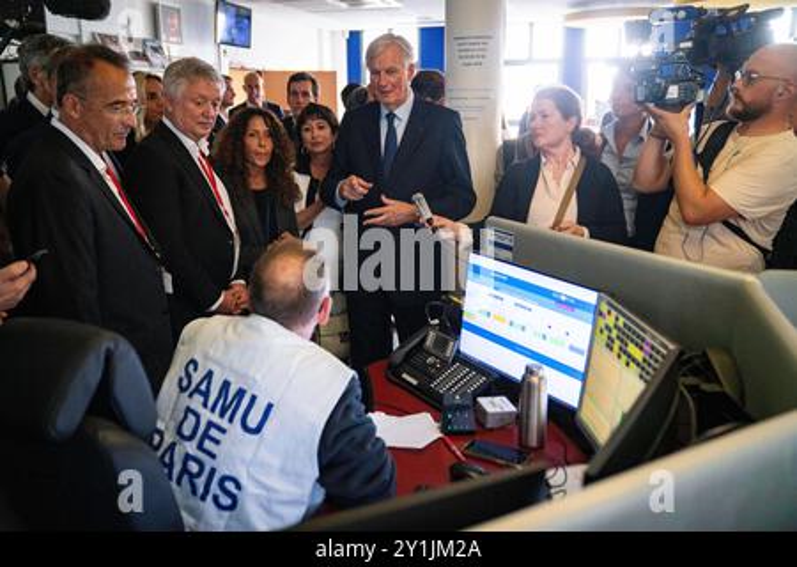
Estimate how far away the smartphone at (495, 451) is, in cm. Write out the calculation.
Edge pixels: (464, 446), (528, 459)
True size parallel to the image plane ≈ 15.2 cm
Size in the image = √((528 − 464)² + (459 − 446)²) = 65 px
Focal length ≈ 650 px
Depth = focal length × true size ÷ size in the image = 650 × 15.2 ÷ 65 = 152.0 cm
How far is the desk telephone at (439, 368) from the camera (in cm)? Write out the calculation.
Edge pixels: (416, 334), (481, 394)
True size parallel to the image plane ≈ 26.2 cm
Size in the image = √((481 − 416)² + (394 − 334)²) = 88 px
Depth = focal length × true size ÷ size in the image = 650 × 26.2 ÷ 88 = 193.5 cm
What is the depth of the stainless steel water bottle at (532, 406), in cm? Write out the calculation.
Edge pixels: (532, 363), (532, 449)
True size parallel to the image plane ≈ 20.2 cm
Size in the image = 449 − 363 = 86 px
Depth = focal length × true size ÷ size in the image = 650 × 20.2 ÷ 86 = 152.7 cm
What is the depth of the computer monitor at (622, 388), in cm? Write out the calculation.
Edge pixels: (621, 304), (588, 483)
True size parallel to the image plane ≈ 33.7 cm
Size in the image = √((621 − 588)² + (483 − 304)²) = 182 px
Depth = focal length × true size ÷ size in the image = 650 × 33.7 ÷ 182 = 120.4 cm
